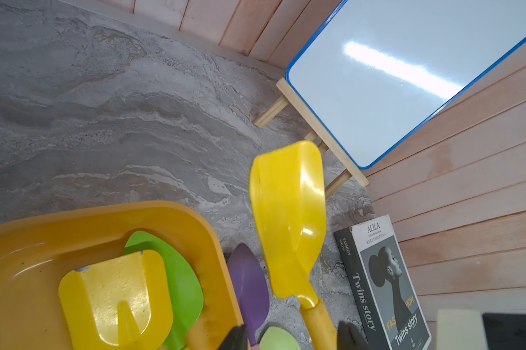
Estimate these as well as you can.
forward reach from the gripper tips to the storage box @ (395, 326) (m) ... 0.219
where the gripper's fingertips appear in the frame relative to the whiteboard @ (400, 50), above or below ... below
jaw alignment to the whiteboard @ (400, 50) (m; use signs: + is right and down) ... [+0.150, -0.121]
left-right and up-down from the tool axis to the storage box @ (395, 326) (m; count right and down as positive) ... [+0.190, +0.295]
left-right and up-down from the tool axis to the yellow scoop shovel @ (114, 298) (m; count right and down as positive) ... [-0.145, +0.062]
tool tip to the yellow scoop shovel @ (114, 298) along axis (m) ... 0.073
